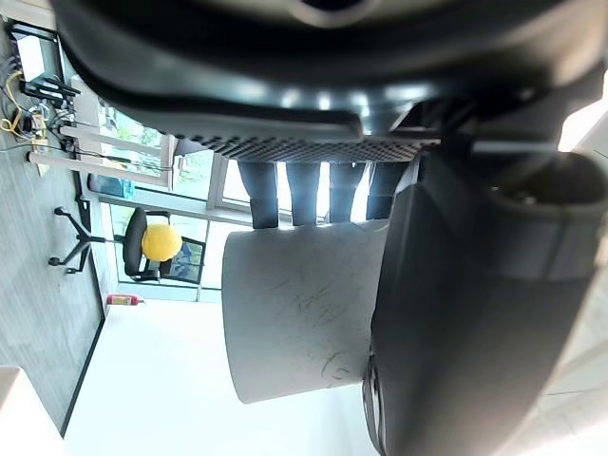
The real-world distance between the cup located at [298, 313] and pixel [351, 293] is approximately 20 mm.
The cup located at [298, 313] is at a depth of 99 mm.
The distance from the camera to pixel [336, 209] is 137 mm.
From the look of it, pixel [348, 153] is 77 mm from the camera.
In this photo, of pixel [321, 277] and pixel [313, 73], the one closer to the camera is pixel [313, 73].
The direct distance between pixel [348, 153] and pixel [436, 117] works out to 29 mm.
From the viewpoint of this photo, pixel [257, 390] is 105 mm away.
